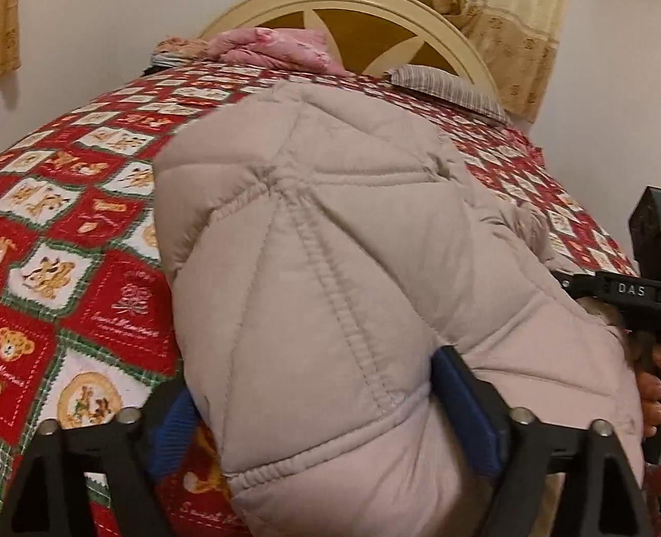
[request] Say whether the striped pillow at x=448, y=90 is located less than 50 cm from the camera that shot this. Write 1 for yes and 0 for no.
[reply] 0
[request] Could you work out the distance between the striped pillow at x=448, y=90 and the pale pink quilted puffer coat at x=345, y=270 (centimetres)? No need to be exact.
[reply] 144
[request] I'd like the distance from the camera to the pink folded blanket at x=273, y=46. Answer in centimetres. No need to be exact.
[reply] 101
